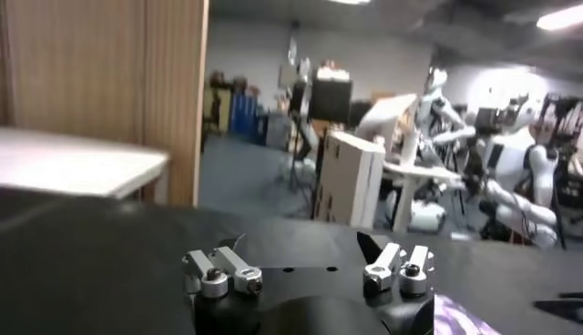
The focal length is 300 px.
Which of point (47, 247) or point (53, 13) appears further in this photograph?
point (53, 13)

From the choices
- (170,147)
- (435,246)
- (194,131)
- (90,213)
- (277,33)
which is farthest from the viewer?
(277,33)

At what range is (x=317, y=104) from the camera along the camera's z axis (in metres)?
2.30

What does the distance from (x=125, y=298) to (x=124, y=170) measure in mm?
605

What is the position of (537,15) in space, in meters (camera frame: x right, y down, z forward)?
(5.110, -3.164, 6.161)

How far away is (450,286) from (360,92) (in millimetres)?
7664

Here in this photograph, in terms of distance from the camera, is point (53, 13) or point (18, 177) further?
point (53, 13)

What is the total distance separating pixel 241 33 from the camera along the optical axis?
7.14 metres

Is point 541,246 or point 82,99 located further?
point 541,246

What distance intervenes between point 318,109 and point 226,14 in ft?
19.47

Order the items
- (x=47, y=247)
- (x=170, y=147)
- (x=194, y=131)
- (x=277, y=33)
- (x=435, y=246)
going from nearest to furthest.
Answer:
(x=47, y=247) < (x=435, y=246) < (x=194, y=131) < (x=170, y=147) < (x=277, y=33)

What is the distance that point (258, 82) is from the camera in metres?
7.40

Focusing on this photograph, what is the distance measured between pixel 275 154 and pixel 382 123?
354.1cm

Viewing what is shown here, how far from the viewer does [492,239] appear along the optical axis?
207.7 cm

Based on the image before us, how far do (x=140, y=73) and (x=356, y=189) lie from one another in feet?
3.63

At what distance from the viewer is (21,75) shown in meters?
1.25

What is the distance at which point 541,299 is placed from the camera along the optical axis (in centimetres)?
47.0

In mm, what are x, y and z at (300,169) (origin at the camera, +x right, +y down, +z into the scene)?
(106, 17, 3867)

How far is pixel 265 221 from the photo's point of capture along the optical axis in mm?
606

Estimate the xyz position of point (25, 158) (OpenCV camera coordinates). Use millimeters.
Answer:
(-735, -26, 819)

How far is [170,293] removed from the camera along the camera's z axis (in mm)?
362

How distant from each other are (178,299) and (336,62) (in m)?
7.75

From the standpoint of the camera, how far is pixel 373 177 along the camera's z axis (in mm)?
1354
